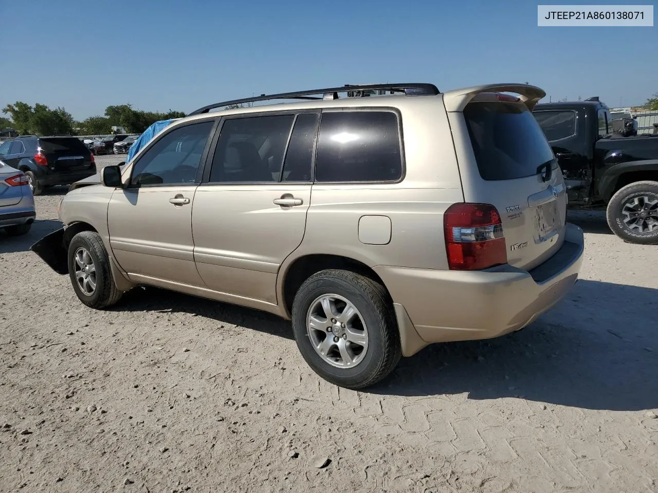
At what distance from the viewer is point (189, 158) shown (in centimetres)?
433

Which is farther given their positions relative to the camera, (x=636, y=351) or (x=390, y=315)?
(x=636, y=351)

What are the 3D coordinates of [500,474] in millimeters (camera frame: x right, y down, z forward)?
(826, 1101, 2547)

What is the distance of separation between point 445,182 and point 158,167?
2.65m

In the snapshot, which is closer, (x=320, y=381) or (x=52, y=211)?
(x=320, y=381)

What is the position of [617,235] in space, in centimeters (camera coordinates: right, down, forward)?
(400, -15, 733)

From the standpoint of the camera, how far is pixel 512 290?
290 centimetres

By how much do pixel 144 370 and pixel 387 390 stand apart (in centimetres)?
176

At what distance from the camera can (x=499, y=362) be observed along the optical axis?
373 centimetres

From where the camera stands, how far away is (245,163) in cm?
392

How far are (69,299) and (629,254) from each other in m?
6.56

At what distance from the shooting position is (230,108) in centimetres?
433

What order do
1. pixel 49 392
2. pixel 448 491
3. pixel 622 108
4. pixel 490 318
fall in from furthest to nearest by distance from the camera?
1. pixel 622 108
2. pixel 49 392
3. pixel 490 318
4. pixel 448 491

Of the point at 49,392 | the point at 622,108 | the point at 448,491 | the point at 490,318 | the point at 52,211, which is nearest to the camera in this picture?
the point at 448,491

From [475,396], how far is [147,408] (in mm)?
2053

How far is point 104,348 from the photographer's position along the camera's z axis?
4.24 meters

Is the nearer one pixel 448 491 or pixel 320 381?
pixel 448 491

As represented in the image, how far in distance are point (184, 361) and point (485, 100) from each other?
109 inches

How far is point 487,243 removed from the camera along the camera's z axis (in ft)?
9.39

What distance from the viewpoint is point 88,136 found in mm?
50094

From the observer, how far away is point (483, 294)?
2840mm

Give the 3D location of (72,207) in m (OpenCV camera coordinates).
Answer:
(-2.48, -0.38, 5.11)

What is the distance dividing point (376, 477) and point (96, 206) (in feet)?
11.9
